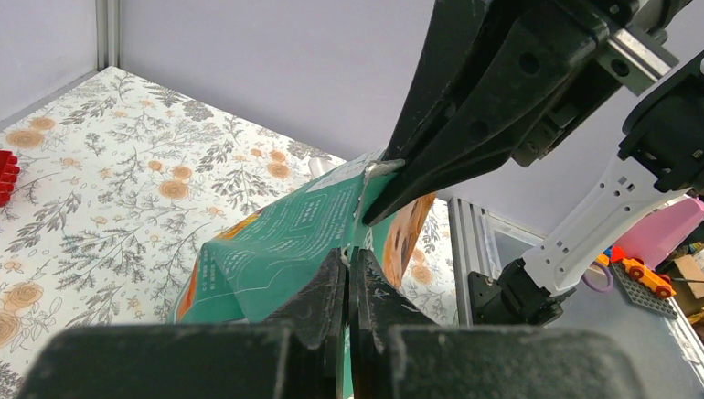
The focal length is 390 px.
the spot at x=133, y=165 or the spot at x=386, y=91 farther away ... spot at x=386, y=91
the spot at x=132, y=22 or the spot at x=491, y=102 farther away ... spot at x=132, y=22
the spot at x=545, y=70 or the spot at x=48, y=157 farther away ... spot at x=48, y=157
line length the spot at x=132, y=22 to the spot at x=386, y=91 (inches) ... 18.6
d(the spot at x=133, y=165, the spot at x=48, y=157) (inches) ... 4.0
